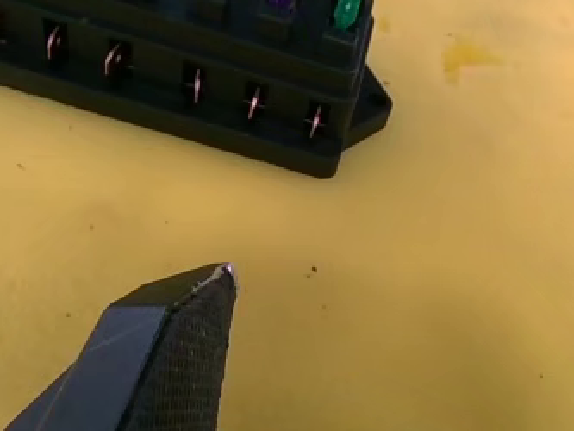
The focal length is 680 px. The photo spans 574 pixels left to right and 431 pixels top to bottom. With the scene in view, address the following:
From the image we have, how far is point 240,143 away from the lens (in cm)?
16.5

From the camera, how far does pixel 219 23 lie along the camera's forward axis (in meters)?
0.15

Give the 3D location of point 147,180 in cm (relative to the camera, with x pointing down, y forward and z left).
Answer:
(-0.8, 15.9, 3.2)

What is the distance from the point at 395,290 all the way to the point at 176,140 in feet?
0.21

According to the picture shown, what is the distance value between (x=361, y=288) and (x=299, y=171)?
3.5cm

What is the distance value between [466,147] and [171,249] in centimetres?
8.8

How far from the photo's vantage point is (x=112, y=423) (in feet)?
0.20

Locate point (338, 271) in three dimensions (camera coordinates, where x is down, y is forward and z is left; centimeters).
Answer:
(1.2, 15.3, -1.2)

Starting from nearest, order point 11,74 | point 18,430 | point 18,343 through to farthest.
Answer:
1. point 18,430
2. point 18,343
3. point 11,74

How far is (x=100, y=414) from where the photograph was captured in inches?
2.52

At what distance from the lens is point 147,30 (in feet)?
0.51

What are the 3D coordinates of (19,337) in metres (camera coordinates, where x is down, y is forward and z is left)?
(0.022, 0.129, 0.049)

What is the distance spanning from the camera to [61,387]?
68mm

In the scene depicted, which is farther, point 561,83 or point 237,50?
point 561,83

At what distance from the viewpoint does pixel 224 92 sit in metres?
0.16

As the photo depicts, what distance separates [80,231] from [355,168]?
6.8cm

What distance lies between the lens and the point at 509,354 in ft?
0.47

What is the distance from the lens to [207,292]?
9.1cm

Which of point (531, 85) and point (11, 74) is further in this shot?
point (531, 85)

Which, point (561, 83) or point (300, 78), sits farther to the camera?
point (561, 83)

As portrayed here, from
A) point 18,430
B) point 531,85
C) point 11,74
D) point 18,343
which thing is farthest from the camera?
point 531,85

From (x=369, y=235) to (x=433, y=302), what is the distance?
22 millimetres

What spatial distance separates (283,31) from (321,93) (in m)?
0.02
